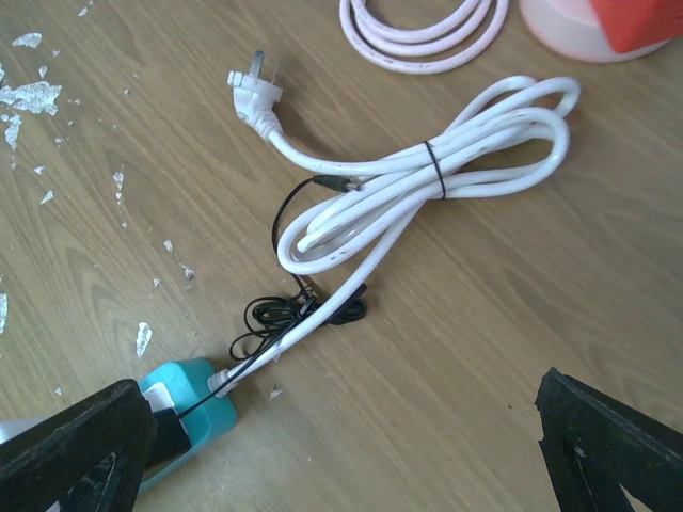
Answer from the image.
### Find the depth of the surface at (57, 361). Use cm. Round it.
28

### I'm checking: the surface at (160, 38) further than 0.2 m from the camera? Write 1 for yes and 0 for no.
1

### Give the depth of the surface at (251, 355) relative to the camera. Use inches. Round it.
10

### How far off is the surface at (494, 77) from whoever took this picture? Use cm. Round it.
26

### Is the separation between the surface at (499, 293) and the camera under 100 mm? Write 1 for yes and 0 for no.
0

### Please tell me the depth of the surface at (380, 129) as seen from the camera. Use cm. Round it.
27

